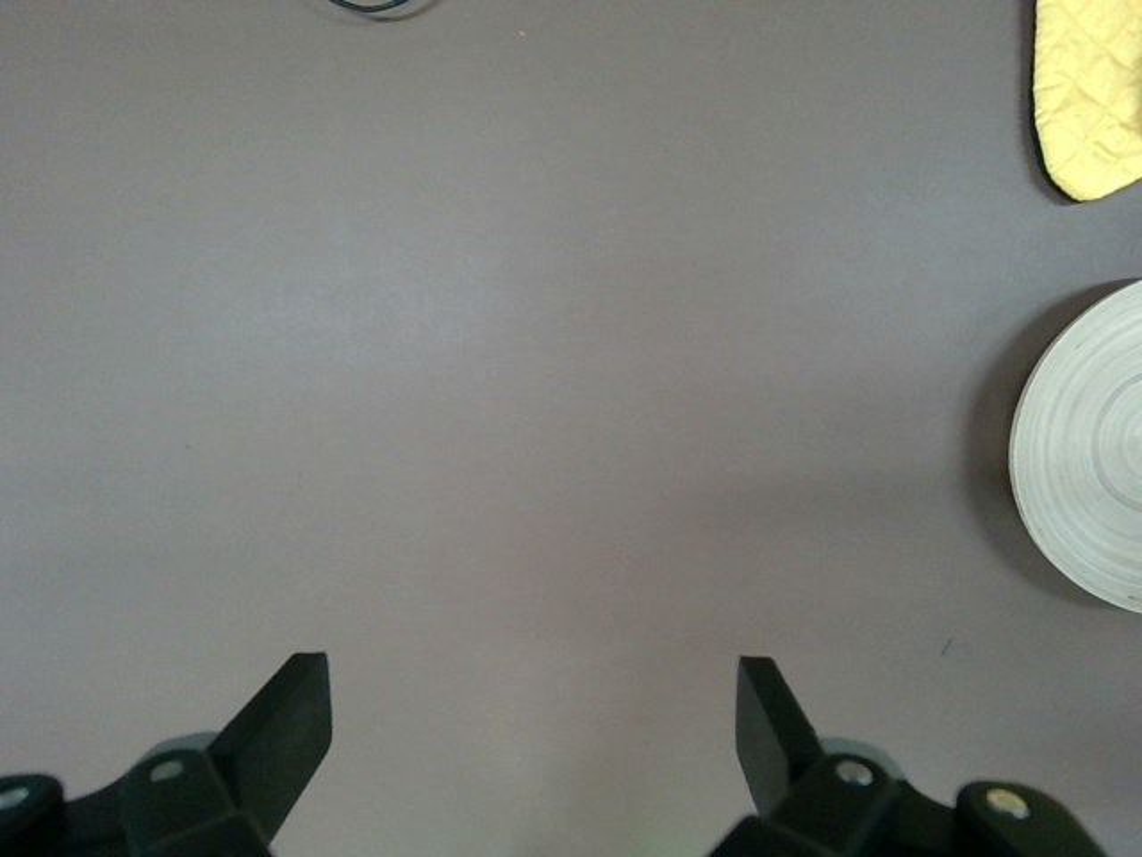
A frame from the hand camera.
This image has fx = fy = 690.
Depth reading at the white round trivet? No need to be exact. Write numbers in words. twenty-four inches
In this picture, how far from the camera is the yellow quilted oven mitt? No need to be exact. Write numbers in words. twenty-two inches
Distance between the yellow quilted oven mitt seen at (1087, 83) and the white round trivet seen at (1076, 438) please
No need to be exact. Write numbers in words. twelve inches
